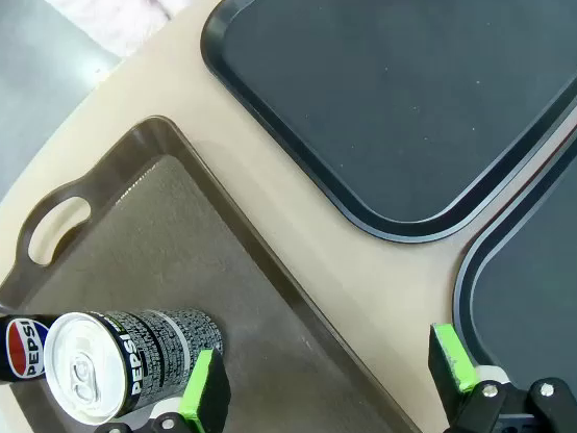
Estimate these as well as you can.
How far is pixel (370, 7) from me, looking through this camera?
That's 26 cm.

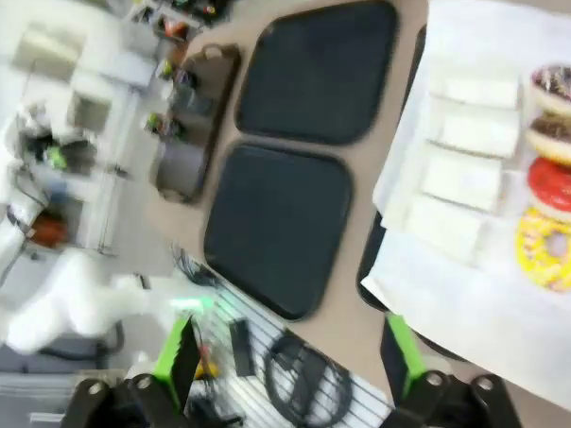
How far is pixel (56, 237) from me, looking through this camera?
That's 305 cm.

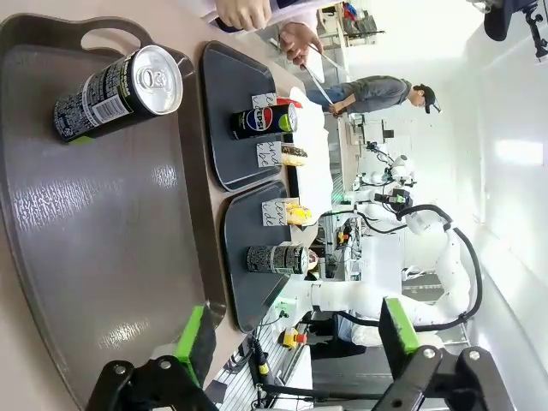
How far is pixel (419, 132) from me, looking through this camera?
That's 348 cm.

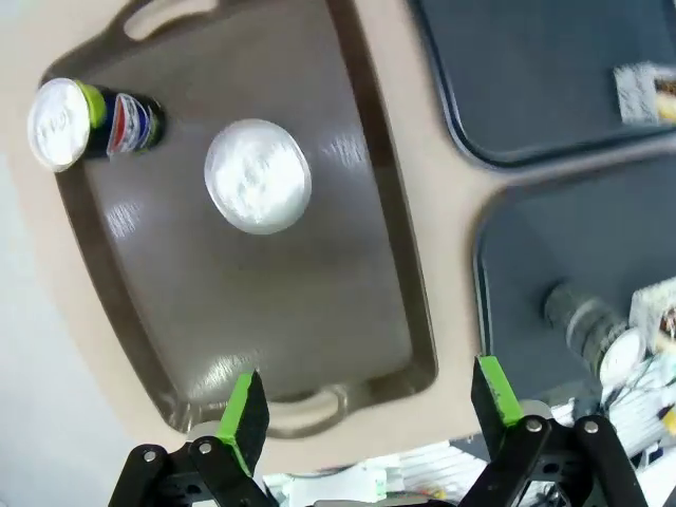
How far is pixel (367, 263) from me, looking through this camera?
That's 33 cm.

